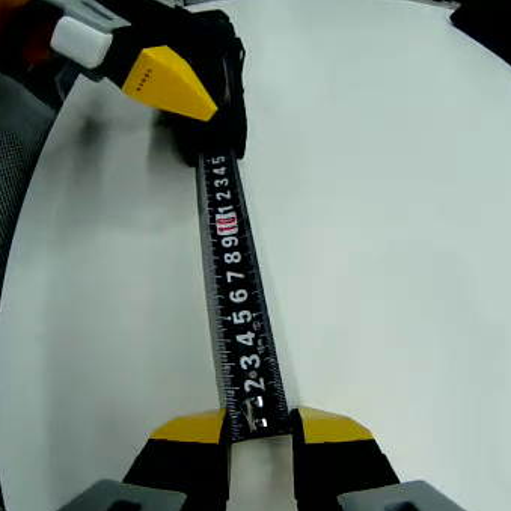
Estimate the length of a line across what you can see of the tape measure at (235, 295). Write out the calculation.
True span ≈ 2.5 cm
Opposite edges: (208, 301), (263, 290)
Apparent span = √((263 − 208)² + (301 − 290)²) = 56 px
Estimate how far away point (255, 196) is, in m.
0.18
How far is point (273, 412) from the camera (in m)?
0.11
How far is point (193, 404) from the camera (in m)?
0.13
